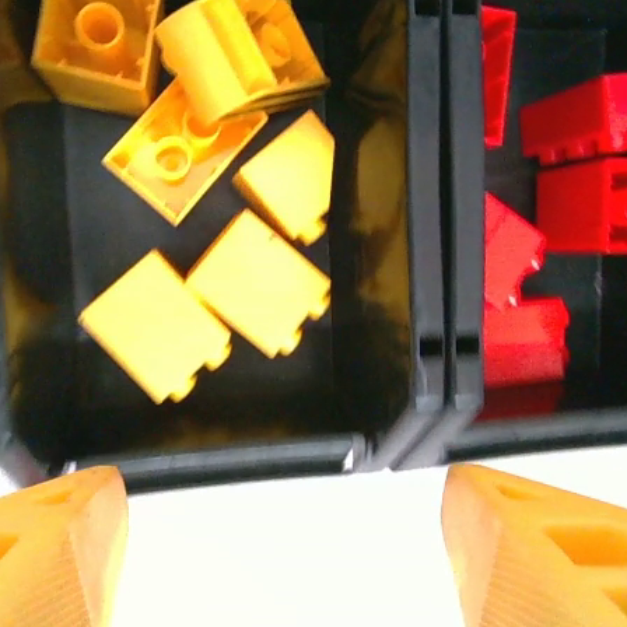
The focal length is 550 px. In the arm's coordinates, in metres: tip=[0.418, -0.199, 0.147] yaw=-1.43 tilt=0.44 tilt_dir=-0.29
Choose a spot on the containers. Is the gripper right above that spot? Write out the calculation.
Containers: at (426, 234)
Spot straight below the gripper: (221, 366)
Offset right in the image ≈ 0.048 m
Offset up in the image ≈ 0.046 m
Image right, in the arm's axes = (cos(yaw), sin(yaw)) = (cos(-1.43), sin(-1.43)) = (0.140, -0.990)
Image up, in the arm's axes = (-sin(yaw), cos(yaw)) = (0.990, 0.140)
Move = offset right * image right + offset up * image up = 0.048 * (0.140, -0.990) + 0.046 * (0.990, 0.140) = (0.052, -0.041) m
Goal = tip + move = (0.418, -0.199) + (0.052, -0.041) = (0.470, -0.240) m
Distance to move = sqrt(0.052^2 + (-0.041)^2) = 0.066 m
Lined up (within 0.02 m)? 0.066 >= 0.02, so no
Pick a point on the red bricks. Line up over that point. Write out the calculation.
Red bricks: at (603, 165)
Spot straight below the gripper: (221, 366)
Offset right in the image ≈ 0.131 m
Offset up in the image ≈ 0.071 m
Image right, in the arm's axes = (cos(yaw), sin(yaw)) = (cos(-1.43), sin(-1.43)) = (0.140, -0.990)
Image up, in the arm's axes = (-sin(yaw), cos(yaw)) = (0.990, 0.140)
Move = offset right * image right + offset up * image up = 0.131 * (0.140, -0.990) + 0.071 * (0.990, 0.140) = (0.089, -0.120) m
Goal = tip + move = (0.418, -0.199) + (0.089, -0.120) = (0.507, -0.319) m
Distance to move = sqrt(0.089^2 + (-0.120)^2) = 0.149 m
Lined up already (within 0.02 m)? 0.149 >= 0.02, so no
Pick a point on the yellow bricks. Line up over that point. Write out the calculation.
Yellow bricks: at (205, 277)
Spot straight below the gripper: (221, 366)
Offset right in the image ≈ -0.007 m
Offset up in the image ≈ 0.034 m
Image right, in the arm's axes = (cos(yaw), sin(yaw)) = (cos(-1.43), sin(-1.43)) = (0.140, -0.990)
Image up, in the arm's axes = (-sin(yaw), cos(yaw)) = (0.990, 0.140)
Move = offset right * image right + offset up * image up = -0.007 * (0.140, -0.990) + 0.034 * (0.990, 0.140) = (0.033, 0.012) m
Goal = tip + move = (0.418, -0.199) + (0.033, 0.012) = (0.451, -0.187) m
Distance to move = sqrt(0.033^2 + 0.012^2) = 0.035 m
Lined up already (within 0.02 m)? 0.035 >= 0.02, so no
